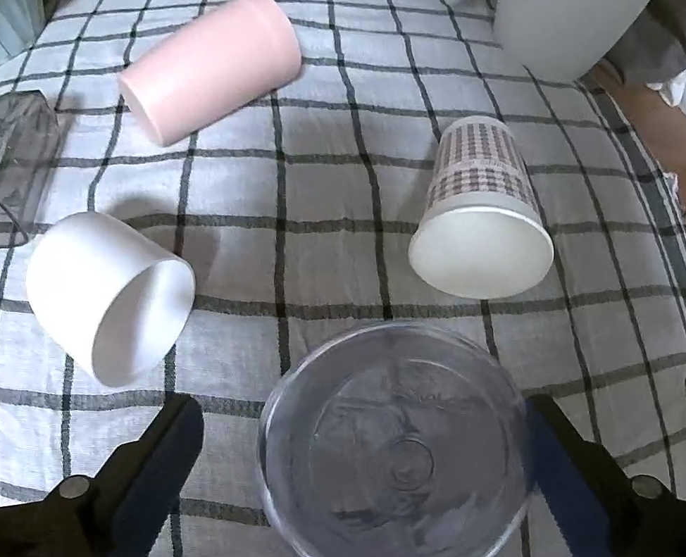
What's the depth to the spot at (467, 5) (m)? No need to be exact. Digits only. 0.39
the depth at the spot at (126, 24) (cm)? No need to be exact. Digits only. 32
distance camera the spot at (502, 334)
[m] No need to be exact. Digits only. 0.23
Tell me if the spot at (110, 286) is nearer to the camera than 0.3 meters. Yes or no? yes
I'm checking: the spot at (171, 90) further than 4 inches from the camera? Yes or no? yes
